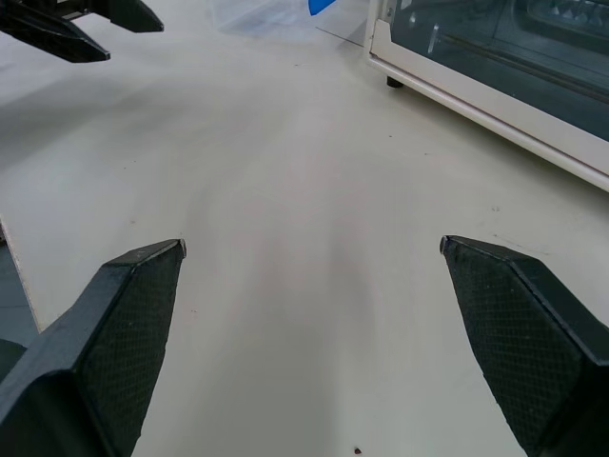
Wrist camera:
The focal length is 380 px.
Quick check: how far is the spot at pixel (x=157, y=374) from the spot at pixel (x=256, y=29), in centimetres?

44.3cm.

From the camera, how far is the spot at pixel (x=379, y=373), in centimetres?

16.9cm.

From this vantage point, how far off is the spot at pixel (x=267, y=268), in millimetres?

209mm.

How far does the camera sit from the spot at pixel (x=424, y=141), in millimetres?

296mm.

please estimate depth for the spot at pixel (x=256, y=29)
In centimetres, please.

43.7cm.

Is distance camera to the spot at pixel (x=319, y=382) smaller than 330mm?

Yes.

